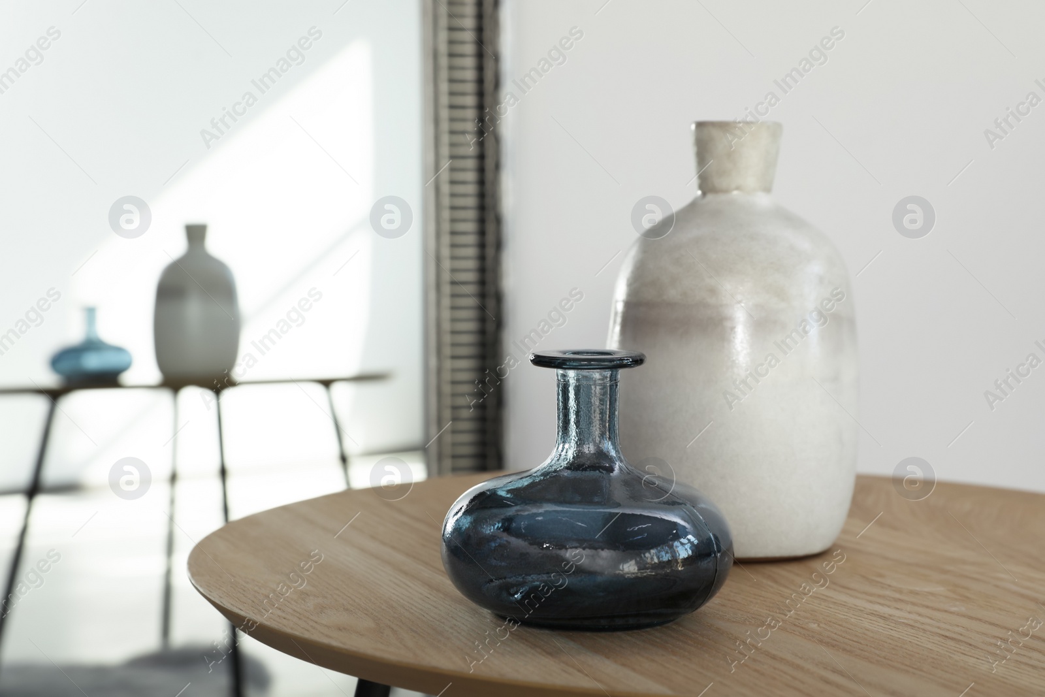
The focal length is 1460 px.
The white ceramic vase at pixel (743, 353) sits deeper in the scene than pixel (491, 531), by 13 centimetres.
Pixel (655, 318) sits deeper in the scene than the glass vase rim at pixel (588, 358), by 14 centimetres.
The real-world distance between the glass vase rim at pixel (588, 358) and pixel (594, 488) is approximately 8 centimetres.
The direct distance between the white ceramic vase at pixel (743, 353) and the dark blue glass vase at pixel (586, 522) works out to 21 centimetres.
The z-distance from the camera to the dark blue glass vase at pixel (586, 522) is 83 centimetres.
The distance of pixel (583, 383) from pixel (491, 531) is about 10 centimetres.
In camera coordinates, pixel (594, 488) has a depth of 85 centimetres.
